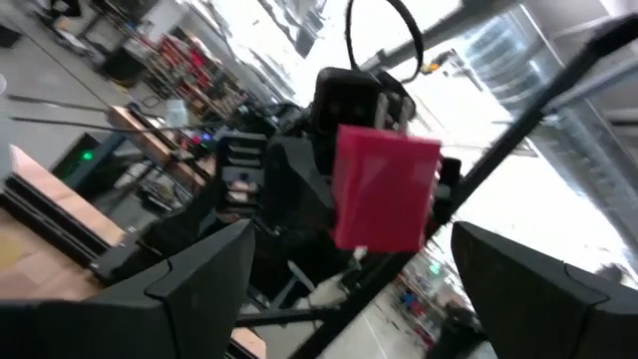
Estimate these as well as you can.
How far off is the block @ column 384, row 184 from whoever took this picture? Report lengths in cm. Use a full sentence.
The block @ column 384, row 184 lies at roughly 15cm from the camera.
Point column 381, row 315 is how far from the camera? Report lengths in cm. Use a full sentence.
The range from the camera to point column 381, row 315 is 439cm.
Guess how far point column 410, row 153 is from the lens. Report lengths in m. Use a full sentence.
From where the picture was taken, point column 410, row 153 is about 0.15m away.
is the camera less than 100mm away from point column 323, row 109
No
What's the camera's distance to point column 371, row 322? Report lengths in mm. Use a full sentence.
Along the camera's viewing axis, point column 371, row 322 is 4298mm out.
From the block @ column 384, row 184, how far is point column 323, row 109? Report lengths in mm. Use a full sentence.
The distance of the block @ column 384, row 184 from point column 323, row 109 is about 113mm.
